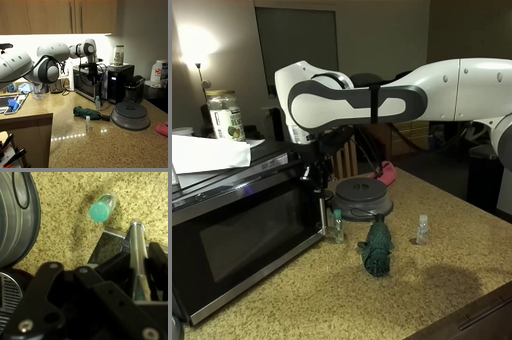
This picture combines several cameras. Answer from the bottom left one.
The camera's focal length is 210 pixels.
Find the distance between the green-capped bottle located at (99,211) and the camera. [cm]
24.4cm.
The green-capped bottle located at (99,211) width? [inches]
0.9in.
